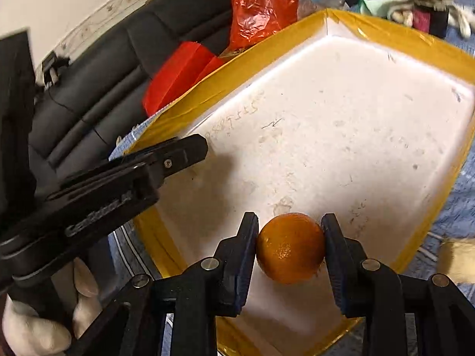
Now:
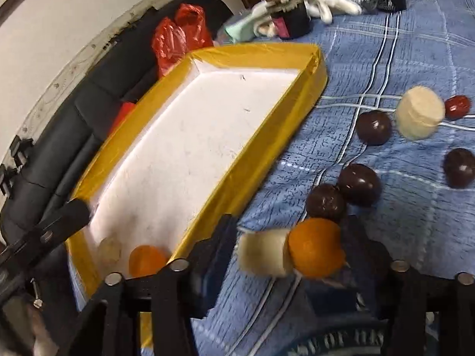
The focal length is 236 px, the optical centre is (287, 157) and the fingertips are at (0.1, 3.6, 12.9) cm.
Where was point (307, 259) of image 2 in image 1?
out of view
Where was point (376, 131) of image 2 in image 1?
out of view
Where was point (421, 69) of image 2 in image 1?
out of view
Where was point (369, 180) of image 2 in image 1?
out of view
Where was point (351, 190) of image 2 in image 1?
out of view
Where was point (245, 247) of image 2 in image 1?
[456, 252]
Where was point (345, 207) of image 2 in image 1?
out of view
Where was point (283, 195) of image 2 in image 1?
[471, 205]
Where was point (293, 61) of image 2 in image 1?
[457, 68]
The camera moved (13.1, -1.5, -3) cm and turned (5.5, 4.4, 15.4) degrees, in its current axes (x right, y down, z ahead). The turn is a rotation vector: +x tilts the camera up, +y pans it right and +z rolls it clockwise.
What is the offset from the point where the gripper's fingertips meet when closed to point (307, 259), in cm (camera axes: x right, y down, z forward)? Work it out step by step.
Same point in image 1: out of view, so can't triangulate
Depth ≈ 11.4 cm
Right of the camera ≈ 1.0 cm
Down from the camera ≈ 5.3 cm
From the fingertips = (right, down, depth) - fingertips = (1.0, 5.3, 11.4) - (0.1, 3.6, 12.9) = (0.9, 1.7, -1.5) cm
Is that point where the fingertips would close? maybe
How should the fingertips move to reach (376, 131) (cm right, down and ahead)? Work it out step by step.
Same point in image 1: out of view, so can't triangulate
Depth ≈ 16.7 cm
Right of the camera ≈ 6.7 cm
Down from the camera ≈ -2.0 cm
From the fingertips = (right, down, depth) - fingertips = (6.7, -2.0, 16.7) - (0.1, 3.6, 12.9) = (6.6, -5.6, 3.8) cm
Is that point where the fingertips would close? no
